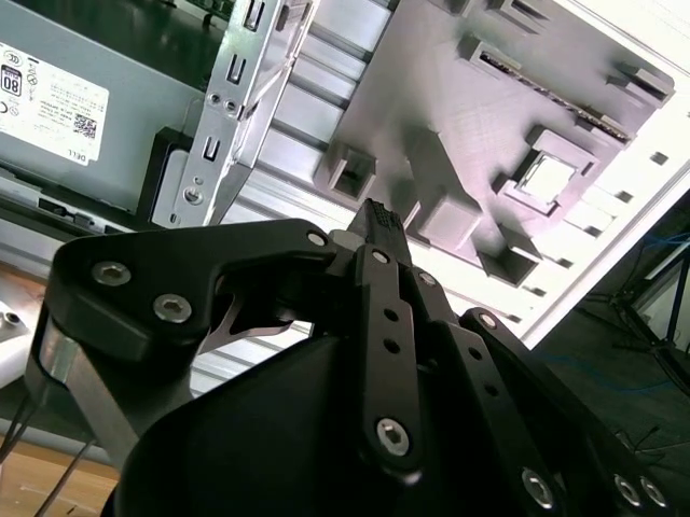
What distance is point 538,459 from the camera at in inches?
Answer:
3 inches
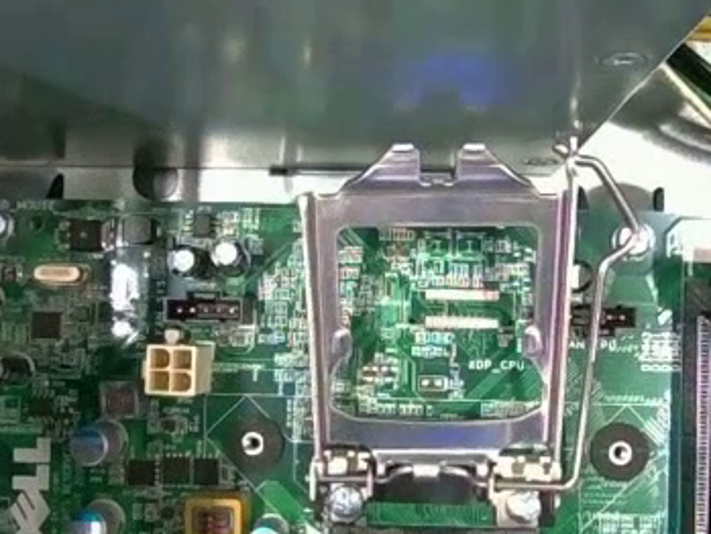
What distance is point 37,439 from the camera at?
[A] 4 inches
[B] 7 inches
Answer:
B
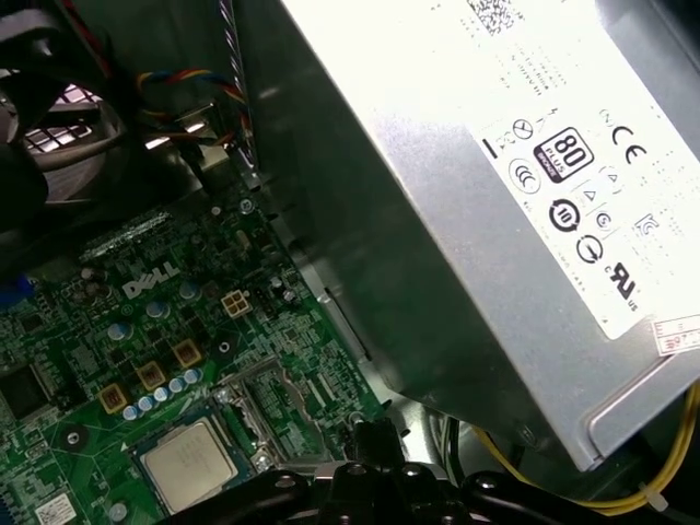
What distance is point 663,118 from the camera at?
[A] 4 inches
[B] 2 inches
Answer:
A
